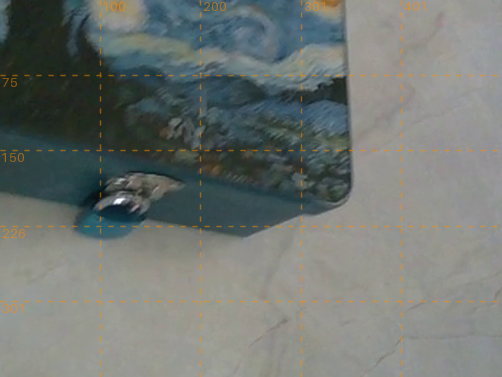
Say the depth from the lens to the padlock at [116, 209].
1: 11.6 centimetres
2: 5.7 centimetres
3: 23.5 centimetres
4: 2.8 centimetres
3
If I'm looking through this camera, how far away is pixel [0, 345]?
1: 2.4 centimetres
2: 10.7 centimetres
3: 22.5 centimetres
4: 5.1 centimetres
3
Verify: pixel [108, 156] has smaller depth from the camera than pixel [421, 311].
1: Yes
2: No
1
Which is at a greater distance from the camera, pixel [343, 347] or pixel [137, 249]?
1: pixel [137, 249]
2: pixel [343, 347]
2
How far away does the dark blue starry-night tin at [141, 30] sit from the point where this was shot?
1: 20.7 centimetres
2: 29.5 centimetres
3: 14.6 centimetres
1
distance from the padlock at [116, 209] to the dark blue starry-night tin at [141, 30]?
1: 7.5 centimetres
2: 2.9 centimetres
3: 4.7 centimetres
1
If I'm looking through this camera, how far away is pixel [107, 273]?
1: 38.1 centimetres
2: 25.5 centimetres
2
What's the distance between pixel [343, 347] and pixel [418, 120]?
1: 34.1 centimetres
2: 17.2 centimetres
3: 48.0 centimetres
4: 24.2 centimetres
2
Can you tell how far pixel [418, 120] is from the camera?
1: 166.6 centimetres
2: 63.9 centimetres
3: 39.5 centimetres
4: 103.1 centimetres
3
